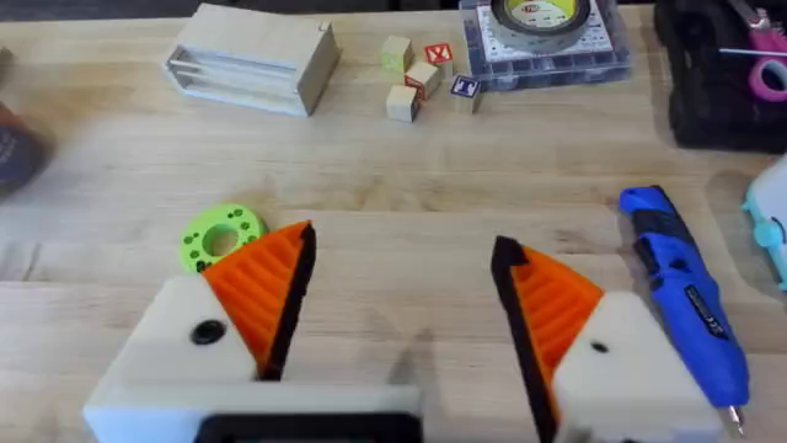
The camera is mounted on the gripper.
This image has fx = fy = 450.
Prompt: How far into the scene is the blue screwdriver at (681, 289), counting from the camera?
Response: 38.9 cm

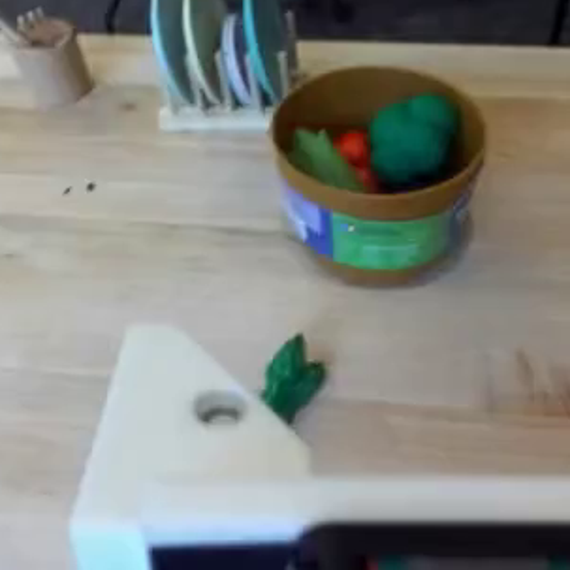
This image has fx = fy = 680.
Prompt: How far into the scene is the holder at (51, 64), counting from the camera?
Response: 60.8 cm

